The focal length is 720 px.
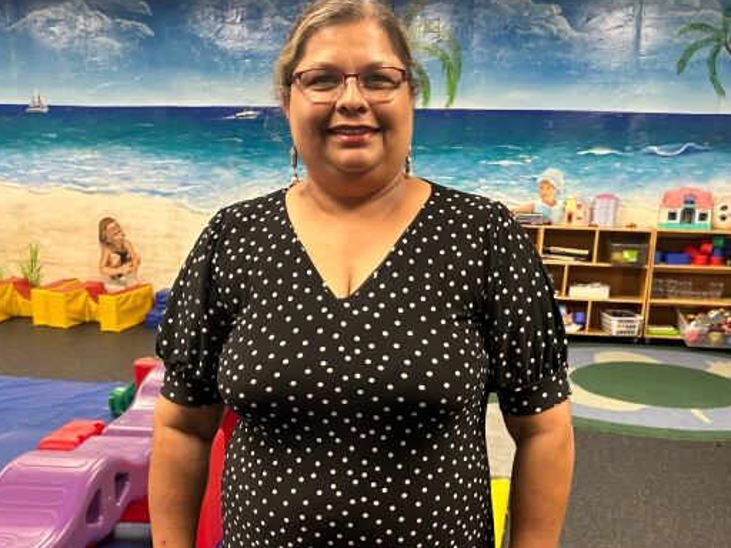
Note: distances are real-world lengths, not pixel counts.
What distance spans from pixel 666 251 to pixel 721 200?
0.64 meters

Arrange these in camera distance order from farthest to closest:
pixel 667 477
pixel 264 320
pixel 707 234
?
pixel 707 234 > pixel 667 477 > pixel 264 320

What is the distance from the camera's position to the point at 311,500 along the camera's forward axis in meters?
1.05

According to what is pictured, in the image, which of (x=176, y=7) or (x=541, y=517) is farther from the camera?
(x=176, y=7)

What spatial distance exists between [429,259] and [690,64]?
5.87m

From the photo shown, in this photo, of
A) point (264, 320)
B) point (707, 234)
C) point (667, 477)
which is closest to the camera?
point (264, 320)

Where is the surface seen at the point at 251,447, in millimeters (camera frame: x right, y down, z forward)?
(-177, 270, 1108)

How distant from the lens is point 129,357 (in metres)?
5.43

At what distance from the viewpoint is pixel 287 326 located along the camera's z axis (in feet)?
3.43

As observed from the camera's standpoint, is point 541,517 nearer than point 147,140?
Yes

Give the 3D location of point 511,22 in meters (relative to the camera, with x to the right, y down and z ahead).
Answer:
(1.25, -2.16, 6.21)

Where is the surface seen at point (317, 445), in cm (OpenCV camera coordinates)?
(-7, 25, 105)

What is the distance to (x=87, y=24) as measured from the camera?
6.76m

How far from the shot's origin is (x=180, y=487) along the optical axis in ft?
4.04

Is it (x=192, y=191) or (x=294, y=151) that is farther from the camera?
(x=192, y=191)

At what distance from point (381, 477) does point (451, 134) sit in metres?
5.64

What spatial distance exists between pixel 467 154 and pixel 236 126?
216 centimetres

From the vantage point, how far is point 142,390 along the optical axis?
322 centimetres

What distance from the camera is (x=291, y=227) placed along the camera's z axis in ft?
3.72

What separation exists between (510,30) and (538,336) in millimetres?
5667

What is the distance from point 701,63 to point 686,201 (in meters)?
1.16

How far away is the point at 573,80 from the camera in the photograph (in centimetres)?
621

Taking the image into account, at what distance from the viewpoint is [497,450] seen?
143 inches
